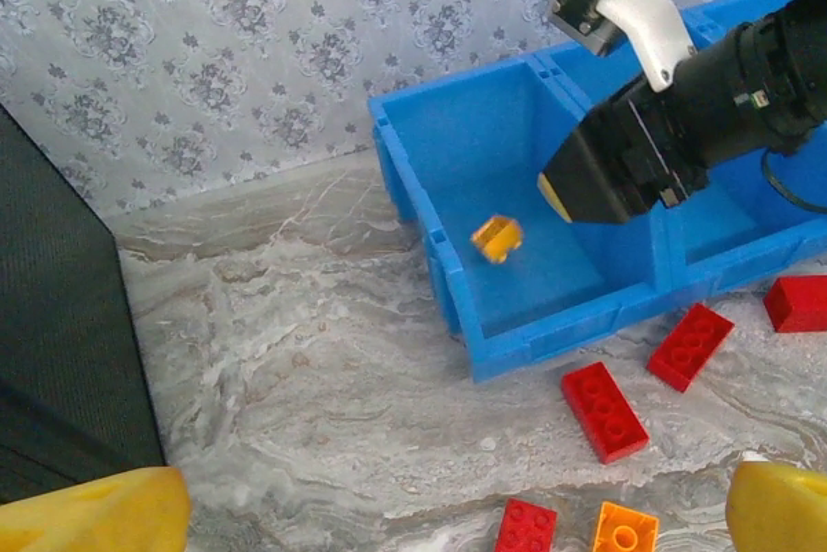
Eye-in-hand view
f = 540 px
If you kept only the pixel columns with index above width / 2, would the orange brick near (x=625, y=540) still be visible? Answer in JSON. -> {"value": "yes"}
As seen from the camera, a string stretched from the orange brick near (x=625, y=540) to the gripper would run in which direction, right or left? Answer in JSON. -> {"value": "left"}
